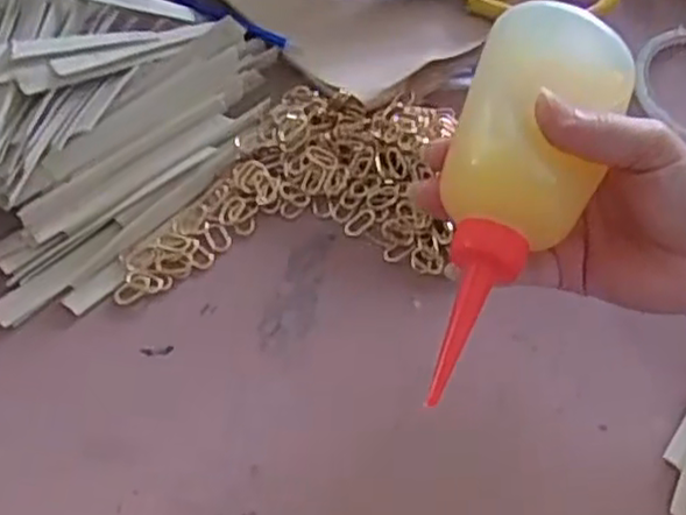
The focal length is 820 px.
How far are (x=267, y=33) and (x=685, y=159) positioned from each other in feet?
0.832

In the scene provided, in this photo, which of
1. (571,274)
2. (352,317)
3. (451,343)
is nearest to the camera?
(451,343)

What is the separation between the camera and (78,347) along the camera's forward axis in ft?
1.317

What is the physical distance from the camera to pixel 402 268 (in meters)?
0.415

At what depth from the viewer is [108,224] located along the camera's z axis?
425 millimetres

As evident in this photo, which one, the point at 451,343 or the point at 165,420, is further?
the point at 165,420

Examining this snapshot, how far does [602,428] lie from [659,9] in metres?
0.274

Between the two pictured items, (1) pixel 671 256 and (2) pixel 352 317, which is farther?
(2) pixel 352 317

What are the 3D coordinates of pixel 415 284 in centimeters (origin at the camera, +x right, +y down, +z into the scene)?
(3.7, 1.4, 41.0)

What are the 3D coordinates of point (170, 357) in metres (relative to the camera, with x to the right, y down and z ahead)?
(-0.079, 0.046, 0.400)

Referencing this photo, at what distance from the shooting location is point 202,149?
0.443m

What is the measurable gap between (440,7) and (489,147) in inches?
7.56

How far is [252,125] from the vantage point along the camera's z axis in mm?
452

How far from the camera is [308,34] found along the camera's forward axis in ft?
1.555

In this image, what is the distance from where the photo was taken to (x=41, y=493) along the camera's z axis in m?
0.375

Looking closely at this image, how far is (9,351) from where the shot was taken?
0.403m

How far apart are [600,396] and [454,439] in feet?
0.236

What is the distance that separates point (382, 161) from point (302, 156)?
0.139ft

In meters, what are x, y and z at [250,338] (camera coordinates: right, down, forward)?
(-0.042, 0.038, 0.402)

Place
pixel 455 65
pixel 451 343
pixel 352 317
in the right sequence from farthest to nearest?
pixel 455 65, pixel 352 317, pixel 451 343

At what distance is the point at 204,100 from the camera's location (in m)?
0.457

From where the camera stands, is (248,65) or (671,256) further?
(248,65)

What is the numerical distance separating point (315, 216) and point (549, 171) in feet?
0.482
